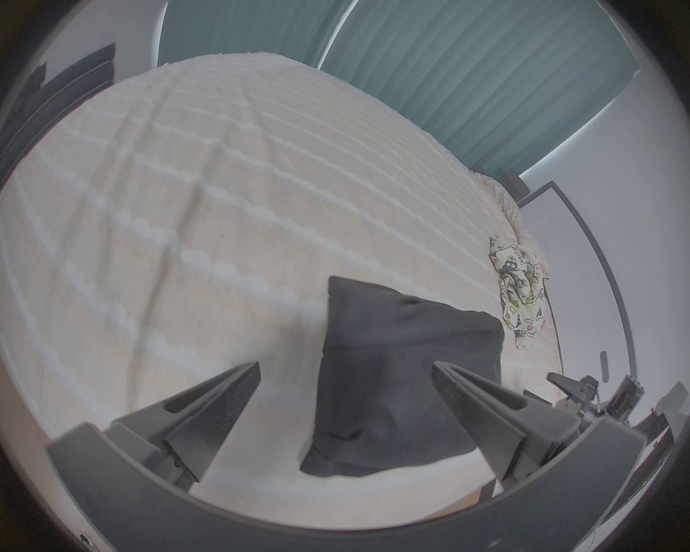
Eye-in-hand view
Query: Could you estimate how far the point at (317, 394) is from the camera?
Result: 13.7 centimeters
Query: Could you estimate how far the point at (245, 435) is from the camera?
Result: 10.1 centimeters
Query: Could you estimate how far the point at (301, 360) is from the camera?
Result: 14.7 centimeters
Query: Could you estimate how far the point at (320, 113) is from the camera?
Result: 36.2 centimeters
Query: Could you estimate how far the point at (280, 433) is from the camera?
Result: 11.3 centimeters
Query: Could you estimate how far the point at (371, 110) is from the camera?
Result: 57.5 centimeters
